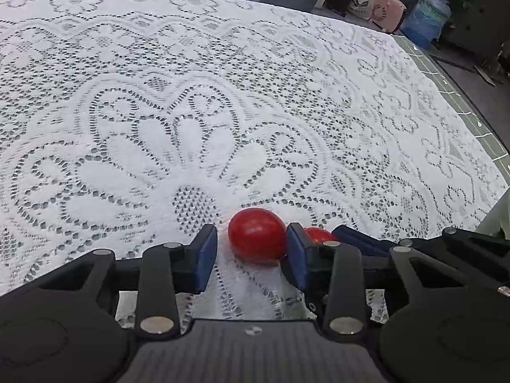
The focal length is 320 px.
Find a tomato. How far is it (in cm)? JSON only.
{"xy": [256, 233], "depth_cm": 15.3}
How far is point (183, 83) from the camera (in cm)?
25.1
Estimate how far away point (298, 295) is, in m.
0.17
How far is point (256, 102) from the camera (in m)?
0.27
